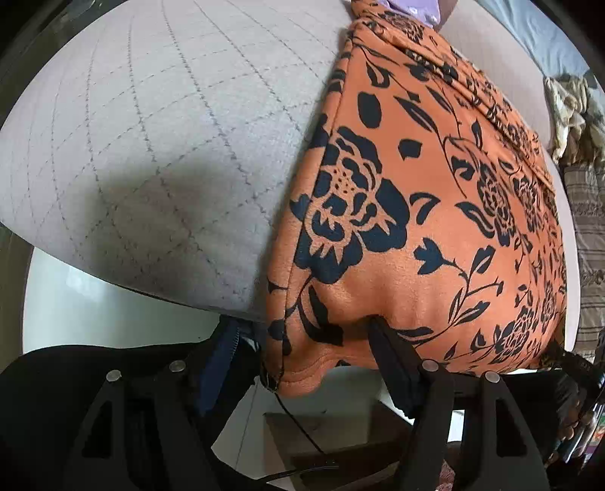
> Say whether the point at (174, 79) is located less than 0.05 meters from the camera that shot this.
Nope.
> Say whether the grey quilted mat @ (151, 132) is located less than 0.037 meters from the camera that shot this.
Nope.
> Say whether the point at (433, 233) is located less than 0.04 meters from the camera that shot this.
Nope.
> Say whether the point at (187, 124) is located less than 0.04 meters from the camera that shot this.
Nope.
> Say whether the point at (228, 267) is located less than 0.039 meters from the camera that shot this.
Nope.
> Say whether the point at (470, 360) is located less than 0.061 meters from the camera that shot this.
Nope.
